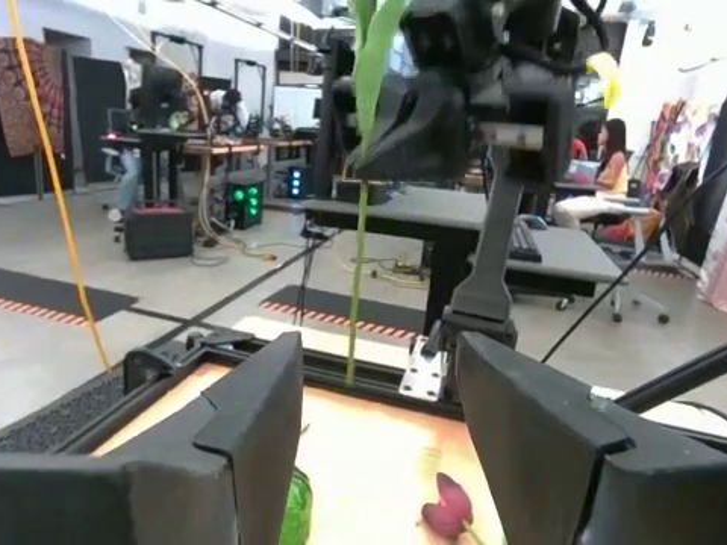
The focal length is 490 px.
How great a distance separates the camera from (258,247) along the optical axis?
452.5 cm

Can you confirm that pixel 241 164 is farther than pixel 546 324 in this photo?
Yes

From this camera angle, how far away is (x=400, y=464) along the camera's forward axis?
1.762ft

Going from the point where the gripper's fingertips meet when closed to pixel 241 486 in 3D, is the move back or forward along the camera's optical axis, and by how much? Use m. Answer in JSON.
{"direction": "back", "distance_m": 0.049}

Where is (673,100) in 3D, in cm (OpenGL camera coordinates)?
(302.6, 168.2, -495.2)

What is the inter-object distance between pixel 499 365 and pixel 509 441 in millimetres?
13

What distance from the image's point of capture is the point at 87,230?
4517 mm

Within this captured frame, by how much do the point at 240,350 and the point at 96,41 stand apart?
5.821 metres

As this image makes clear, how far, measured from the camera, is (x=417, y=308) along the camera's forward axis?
11.218ft

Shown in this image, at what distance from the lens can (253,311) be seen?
3.126 meters

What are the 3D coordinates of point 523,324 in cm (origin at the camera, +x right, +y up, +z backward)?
(105.6, -34.8, -331.3)

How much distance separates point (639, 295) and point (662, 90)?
2378 millimetres

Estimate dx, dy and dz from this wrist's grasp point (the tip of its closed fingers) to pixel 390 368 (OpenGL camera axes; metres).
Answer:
(0.034, -0.119, -0.600)

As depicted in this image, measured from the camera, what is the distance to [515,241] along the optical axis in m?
1.320

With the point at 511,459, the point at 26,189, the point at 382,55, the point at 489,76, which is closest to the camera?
the point at 511,459

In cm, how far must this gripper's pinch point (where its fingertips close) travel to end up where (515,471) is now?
3.8

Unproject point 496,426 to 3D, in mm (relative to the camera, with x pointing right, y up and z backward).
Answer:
(23, -27, -86)

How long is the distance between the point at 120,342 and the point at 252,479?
2.815m

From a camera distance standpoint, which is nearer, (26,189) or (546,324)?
(546,324)

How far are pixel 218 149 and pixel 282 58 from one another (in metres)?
1.602

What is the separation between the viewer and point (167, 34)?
516.6 cm

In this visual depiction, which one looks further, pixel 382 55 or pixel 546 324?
pixel 546 324

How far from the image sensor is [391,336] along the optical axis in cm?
290.3

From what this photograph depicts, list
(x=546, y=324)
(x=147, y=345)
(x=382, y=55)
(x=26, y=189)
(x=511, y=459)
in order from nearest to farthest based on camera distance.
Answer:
(x=511, y=459)
(x=382, y=55)
(x=147, y=345)
(x=546, y=324)
(x=26, y=189)

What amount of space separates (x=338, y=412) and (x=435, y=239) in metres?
0.665

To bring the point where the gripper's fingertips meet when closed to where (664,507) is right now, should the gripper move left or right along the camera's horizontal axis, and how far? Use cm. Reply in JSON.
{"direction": "right", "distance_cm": 2.6}

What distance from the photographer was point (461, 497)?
44.2cm
